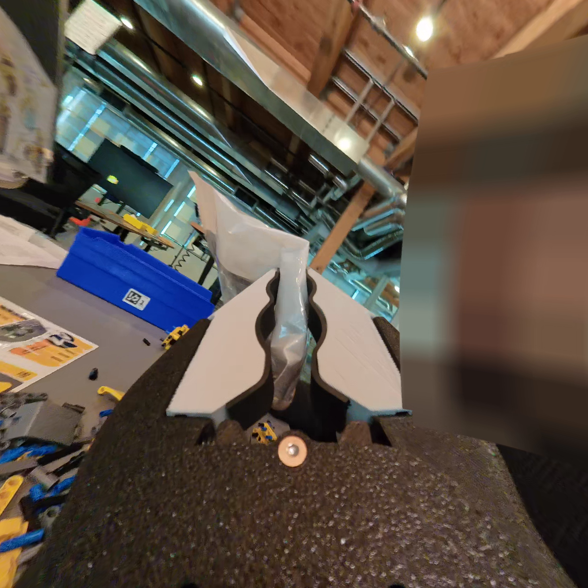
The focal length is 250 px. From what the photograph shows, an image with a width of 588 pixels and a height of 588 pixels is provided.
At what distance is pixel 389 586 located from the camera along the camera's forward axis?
37 millimetres

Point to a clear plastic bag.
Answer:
[254,242]

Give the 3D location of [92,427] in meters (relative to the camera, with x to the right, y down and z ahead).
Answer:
(-0.179, 0.118, 0.218)

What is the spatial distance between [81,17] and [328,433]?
9.187 ft

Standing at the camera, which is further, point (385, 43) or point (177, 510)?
point (385, 43)

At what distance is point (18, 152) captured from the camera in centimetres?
28.1

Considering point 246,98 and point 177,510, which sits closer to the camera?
point 177,510

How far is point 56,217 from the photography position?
1.766 metres

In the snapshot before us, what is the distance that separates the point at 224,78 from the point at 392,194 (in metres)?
2.916

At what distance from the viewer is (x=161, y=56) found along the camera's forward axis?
3.918 meters

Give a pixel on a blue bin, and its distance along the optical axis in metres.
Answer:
(127, 280), 0.487 metres

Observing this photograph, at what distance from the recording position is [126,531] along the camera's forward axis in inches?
1.63

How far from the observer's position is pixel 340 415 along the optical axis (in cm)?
7.0

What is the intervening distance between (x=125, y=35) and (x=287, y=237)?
628.7 cm

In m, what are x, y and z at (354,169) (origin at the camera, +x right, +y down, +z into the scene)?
(0.671, -1.391, 2.749)

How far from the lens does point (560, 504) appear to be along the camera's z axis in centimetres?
19.5

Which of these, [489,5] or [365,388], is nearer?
[365,388]

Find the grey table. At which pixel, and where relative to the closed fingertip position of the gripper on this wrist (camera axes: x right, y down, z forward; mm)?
[95,321], offset (-314, 58, 237)

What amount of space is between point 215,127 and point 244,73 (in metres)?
2.315

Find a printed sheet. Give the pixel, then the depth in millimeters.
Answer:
[35,343], 268 millimeters

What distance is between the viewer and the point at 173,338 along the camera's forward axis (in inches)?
17.52
